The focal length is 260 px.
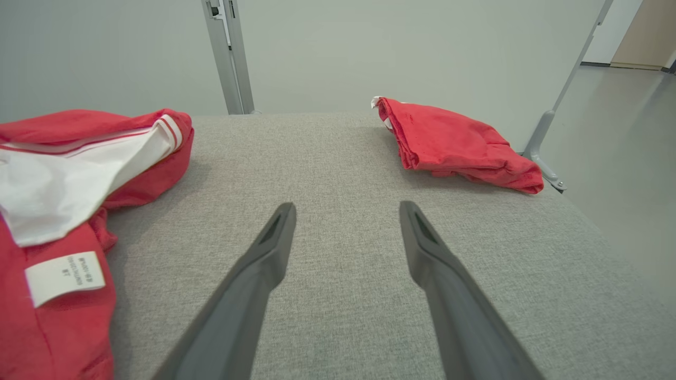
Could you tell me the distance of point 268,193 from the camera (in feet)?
0.80

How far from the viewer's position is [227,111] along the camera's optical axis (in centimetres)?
67.6

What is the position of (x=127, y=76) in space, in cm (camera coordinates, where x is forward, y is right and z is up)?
(58.5, -48.5, 26.3)

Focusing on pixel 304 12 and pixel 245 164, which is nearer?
pixel 245 164

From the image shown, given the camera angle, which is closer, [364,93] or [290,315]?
[290,315]

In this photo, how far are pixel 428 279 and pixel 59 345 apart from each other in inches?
6.72

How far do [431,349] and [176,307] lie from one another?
16.0 centimetres

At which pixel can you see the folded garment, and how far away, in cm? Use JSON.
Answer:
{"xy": [454, 142], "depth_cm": 26.5}

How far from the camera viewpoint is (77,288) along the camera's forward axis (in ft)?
0.43

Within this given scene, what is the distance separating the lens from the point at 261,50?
0.60 metres

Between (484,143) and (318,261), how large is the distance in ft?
0.77

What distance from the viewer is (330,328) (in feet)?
0.52

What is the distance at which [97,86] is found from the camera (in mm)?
586

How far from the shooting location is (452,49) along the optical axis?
2.178 feet

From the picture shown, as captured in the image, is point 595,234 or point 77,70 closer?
point 595,234

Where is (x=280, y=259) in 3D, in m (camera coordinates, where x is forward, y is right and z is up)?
(0.087, -0.019, -0.023)

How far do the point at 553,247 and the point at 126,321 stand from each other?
1.068 feet

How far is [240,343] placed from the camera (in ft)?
0.20
